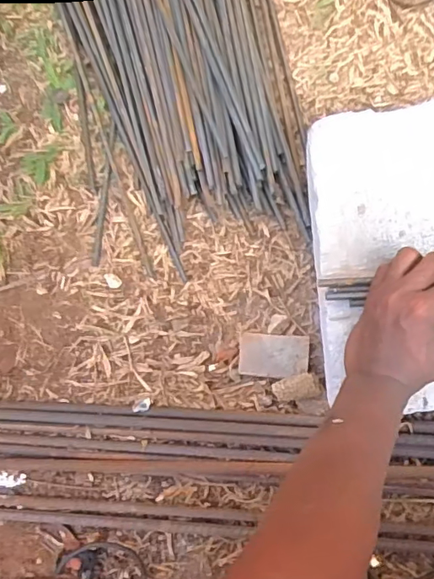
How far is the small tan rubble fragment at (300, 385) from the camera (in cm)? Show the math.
Edge pixels: (271, 392), (320, 383)
Real size ≈ 5.8 cm
Size in the image = sqrt((320 - 271)^2 + (392 - 383)^2) = 50 px
Focal length ≈ 520 px
Depth = focal length * real size / size in the image = 520 * 5.8 / 50 = 60.3 cm
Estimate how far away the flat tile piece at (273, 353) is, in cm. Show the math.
Edge pixels: (238, 353), (309, 358)
Real size ≈ 8.5 cm
Size in the image = sqrt((309 - 238)^2 + (358 - 353)^2) = 71 px
Depth = focal length * real size / size in the image = 520 * 8.5 / 71 = 62.3 cm
